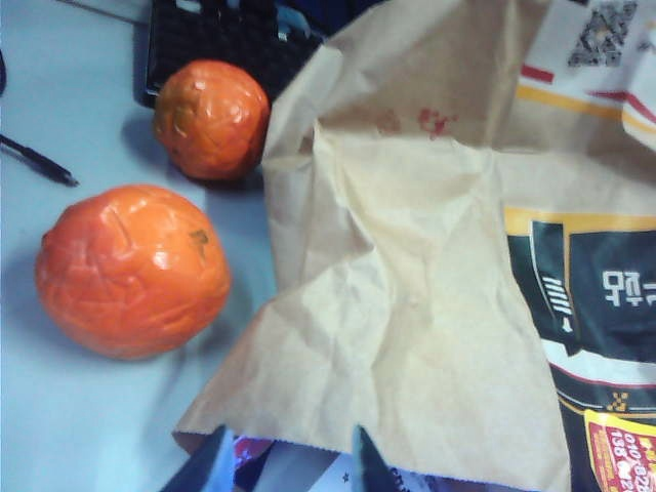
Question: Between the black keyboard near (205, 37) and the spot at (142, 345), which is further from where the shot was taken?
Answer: The black keyboard near (205, 37).

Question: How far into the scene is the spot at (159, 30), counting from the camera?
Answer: 37.3cm.

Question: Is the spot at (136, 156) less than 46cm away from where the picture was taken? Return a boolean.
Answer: True

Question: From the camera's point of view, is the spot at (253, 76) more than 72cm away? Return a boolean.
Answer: False

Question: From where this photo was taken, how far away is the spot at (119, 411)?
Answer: 20.5cm.

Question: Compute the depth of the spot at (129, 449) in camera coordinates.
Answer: 19.6cm.

